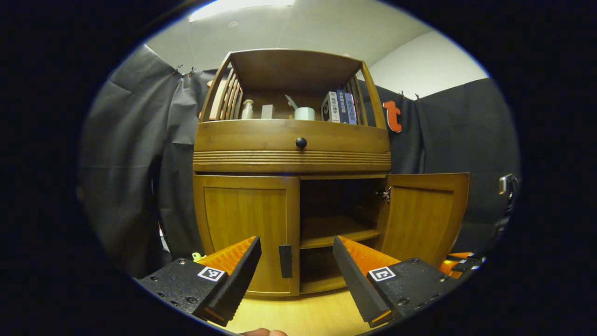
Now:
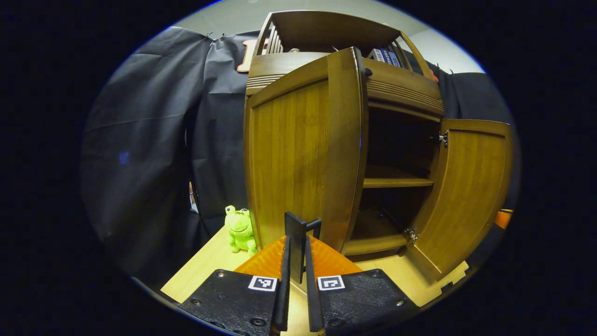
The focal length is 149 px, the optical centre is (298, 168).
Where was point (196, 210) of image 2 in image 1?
[168, 250]
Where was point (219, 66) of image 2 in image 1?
[183, 111]
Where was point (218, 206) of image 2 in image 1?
[188, 250]
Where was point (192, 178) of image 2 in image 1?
[161, 225]
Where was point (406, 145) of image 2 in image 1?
[356, 196]
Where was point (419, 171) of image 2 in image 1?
[369, 222]
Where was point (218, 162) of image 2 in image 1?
[182, 211]
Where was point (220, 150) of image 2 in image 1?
[184, 200]
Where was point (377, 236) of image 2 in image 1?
[334, 279]
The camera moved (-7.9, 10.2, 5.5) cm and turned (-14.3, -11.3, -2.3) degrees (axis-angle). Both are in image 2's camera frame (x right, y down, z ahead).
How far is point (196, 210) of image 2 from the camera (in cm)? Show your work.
Match in image 1: (168, 250)
Lens distortion: too large to triangulate
Estimated depth ~ 63.2 cm
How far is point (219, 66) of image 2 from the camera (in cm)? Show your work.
Match in image 1: (183, 111)
Lens distortion: too large to triangulate
Estimated depth ~ 55.9 cm
